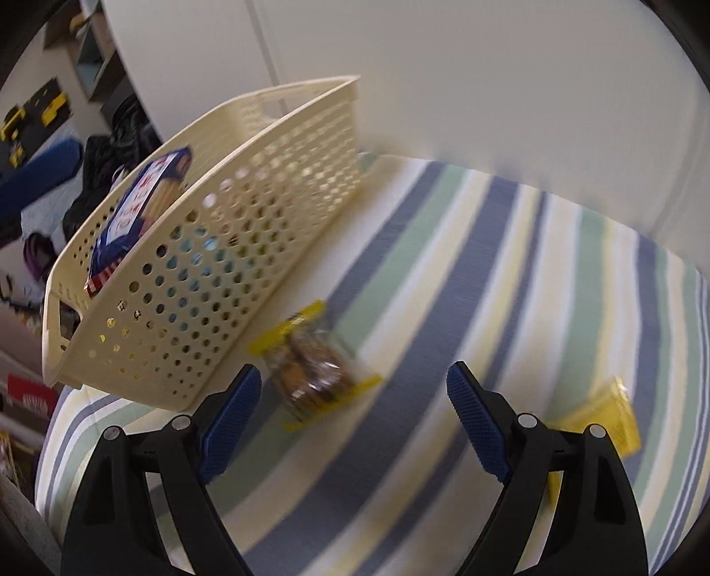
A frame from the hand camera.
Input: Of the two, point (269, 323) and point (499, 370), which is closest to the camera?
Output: Point (499, 370)
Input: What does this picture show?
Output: A robot gripper is over a striped cloth with small packets on it, next to a cream plastic basket.
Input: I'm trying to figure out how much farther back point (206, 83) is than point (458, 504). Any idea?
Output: About 17.4 cm
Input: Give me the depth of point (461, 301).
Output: About 16.7 cm
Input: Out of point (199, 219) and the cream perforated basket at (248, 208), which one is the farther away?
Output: The cream perforated basket at (248, 208)
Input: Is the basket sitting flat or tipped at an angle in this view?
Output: Tipped at an angle
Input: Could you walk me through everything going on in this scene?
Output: A dark two-fingered gripper reaches over a surface covered in blue, green, yellow and white stripes. A see-through packet with yellow ends and brown contents lies near the fingers, and a yellow packet is partly hidden behind the right one. On the left, a cream basket full of holes holds a blue packet, with a pale wall and some clutter behind.
